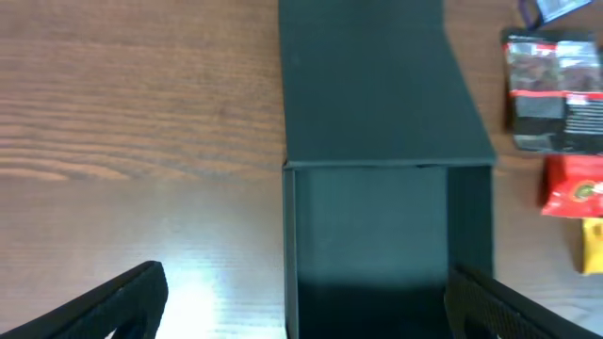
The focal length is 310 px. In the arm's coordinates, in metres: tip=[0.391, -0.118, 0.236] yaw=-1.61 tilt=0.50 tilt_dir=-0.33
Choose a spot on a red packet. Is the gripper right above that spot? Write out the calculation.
Red packet: pixel (575, 201)
Spot straight below the gripper: (268, 205)
Gap right in the picture: about 0.357 m
Gap up in the picture: about 0.005 m
Picture right, in the arm's axes = (cos(yaw), sin(yaw)) = (cos(-1.61), sin(-1.61)) = (-0.039, -0.999)
Picture up, in the arm's axes = (-sin(yaw), cos(yaw)) = (0.999, -0.039)
Move = gap right * picture right + gap up * picture up = 0.357 * (-0.039, -0.999) + 0.005 * (0.999, -0.039) = (-0.009, -0.357) m
Target = tip + move = (0.391, -0.118) + (-0.009, -0.357) = (0.382, -0.475) m
Distance to move = sqrt((-0.009)^2 + (-0.357)^2) = 0.357 m
Lined up (within 0.02 m)? 0.357 >= 0.02, so no
